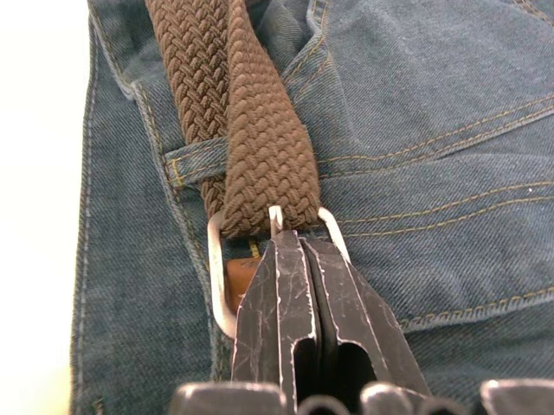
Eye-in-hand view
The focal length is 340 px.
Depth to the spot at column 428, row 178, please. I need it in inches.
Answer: Estimated at 4.7 in.
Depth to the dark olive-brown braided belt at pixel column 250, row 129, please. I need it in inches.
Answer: Estimated at 4.2 in.
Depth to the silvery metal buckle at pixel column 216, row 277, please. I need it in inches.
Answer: Estimated at 3.6 in.
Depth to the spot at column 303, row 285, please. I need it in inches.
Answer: Estimated at 2.6 in.
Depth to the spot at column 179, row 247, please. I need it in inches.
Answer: Estimated at 4.3 in.
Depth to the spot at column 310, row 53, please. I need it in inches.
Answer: Estimated at 5.6 in.
